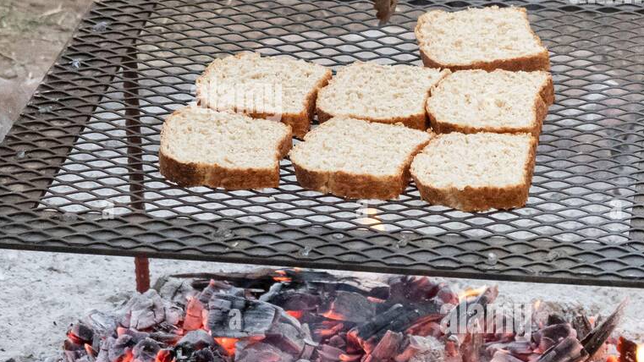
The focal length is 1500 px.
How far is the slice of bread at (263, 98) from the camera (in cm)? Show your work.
Endpoints: (197, 78), (313, 114)
True size ≈ 26.4 cm
Size in pixels = √((313 - 197)² + (114 - 78)²) = 121 px
Depth = focal length × true size / size in pixels = 1500 × 26.4 / 121 = 327.3 cm
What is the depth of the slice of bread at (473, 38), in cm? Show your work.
Endpoints: (416, 39), (541, 40)
True size ≈ 28.4 cm
Size in pixels = √((541 - 416)² + (40 - 39)²) = 125 px
Depth = focal length × true size / size in pixels = 1500 × 28.4 / 125 = 340.8 cm
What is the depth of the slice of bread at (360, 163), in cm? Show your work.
Endpoints: (291, 150), (410, 167)
True size ≈ 23.5 cm
Size in pixels = √((410 - 291)² + (167 - 150)²) = 120 px
Depth = focal length × true size / size in pixels = 1500 × 23.5 / 120 = 293.8 cm
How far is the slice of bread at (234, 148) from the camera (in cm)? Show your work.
Endpoints: (161, 129), (288, 153)
True size ≈ 25.6 cm
Size in pixels = √((288 - 161)² + (153 - 129)²) = 129 px
Depth = focal length × true size / size in pixels = 1500 × 25.6 / 129 = 297.7 cm
